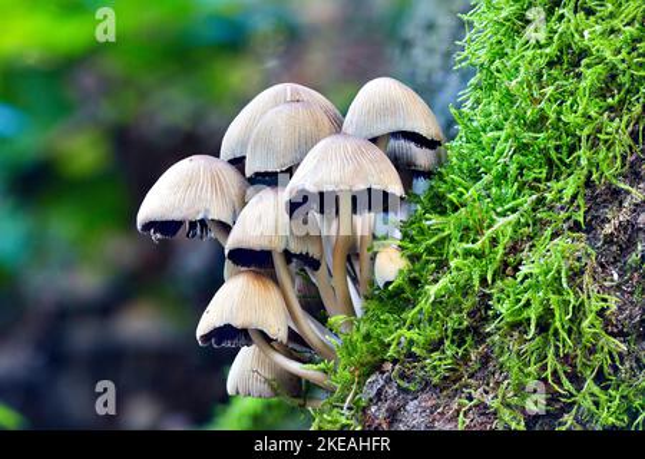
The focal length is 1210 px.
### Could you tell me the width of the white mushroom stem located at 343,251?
About 0.3 cm.

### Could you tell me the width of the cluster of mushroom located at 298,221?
About 5.3 cm.

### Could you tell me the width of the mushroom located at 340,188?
About 2.3 cm.

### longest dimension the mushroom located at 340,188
Around 3.4 cm, longest side.

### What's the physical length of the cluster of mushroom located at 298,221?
About 7.5 cm, I think.

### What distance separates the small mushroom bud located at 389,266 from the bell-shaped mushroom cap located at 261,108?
I get 5.0 cm.

